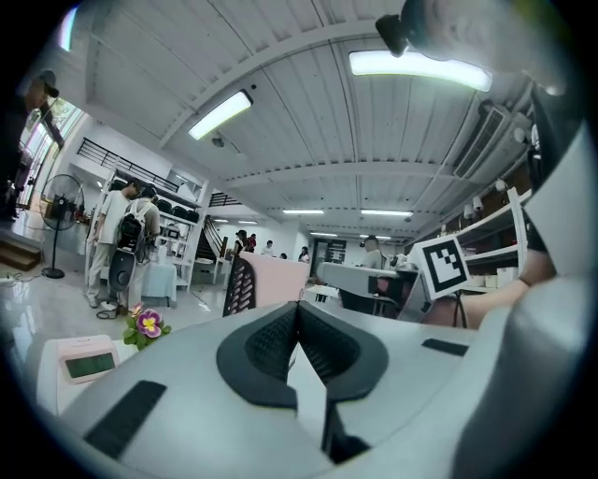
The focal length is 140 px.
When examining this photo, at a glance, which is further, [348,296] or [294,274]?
[294,274]

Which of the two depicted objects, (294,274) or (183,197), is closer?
(294,274)

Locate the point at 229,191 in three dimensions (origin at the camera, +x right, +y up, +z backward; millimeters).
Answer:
(-1880, 1200, -3649)

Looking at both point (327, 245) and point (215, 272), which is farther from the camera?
point (327, 245)

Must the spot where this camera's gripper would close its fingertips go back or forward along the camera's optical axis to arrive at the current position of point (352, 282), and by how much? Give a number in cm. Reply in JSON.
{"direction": "forward", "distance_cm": 4.7}

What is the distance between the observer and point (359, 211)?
394.6cm

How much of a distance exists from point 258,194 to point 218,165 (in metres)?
1.45

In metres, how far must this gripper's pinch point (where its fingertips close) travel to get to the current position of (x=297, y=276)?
0.26

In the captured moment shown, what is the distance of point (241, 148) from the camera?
2.26 m

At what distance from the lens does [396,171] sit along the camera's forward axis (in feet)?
6.11

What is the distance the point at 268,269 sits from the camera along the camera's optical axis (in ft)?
1.29

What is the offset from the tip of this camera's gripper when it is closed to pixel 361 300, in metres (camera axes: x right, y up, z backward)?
(0.077, -0.034, -0.055)

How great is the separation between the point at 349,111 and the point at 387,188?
1910 mm

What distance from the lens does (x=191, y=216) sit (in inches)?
98.28

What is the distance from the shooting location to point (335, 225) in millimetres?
4937

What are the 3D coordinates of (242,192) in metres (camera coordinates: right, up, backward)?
(-1.632, 1.266, -4.018)

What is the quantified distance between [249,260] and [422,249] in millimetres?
422

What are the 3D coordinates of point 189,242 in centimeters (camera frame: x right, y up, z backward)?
(-236.6, -19.4, -267.0)

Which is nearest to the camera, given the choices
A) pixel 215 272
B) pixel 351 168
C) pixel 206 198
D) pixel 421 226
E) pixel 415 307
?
pixel 415 307

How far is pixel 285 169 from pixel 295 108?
53.71 inches

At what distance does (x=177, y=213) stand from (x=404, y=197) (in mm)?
4872

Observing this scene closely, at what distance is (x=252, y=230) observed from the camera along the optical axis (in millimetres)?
5147

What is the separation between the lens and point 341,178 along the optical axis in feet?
8.85

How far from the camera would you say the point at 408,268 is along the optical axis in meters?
0.14

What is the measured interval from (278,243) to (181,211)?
9.835ft

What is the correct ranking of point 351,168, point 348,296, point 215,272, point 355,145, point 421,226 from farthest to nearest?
1. point 421,226
2. point 215,272
3. point 351,168
4. point 355,145
5. point 348,296

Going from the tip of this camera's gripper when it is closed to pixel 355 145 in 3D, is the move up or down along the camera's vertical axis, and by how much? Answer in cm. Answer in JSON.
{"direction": "up", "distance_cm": 137.1}
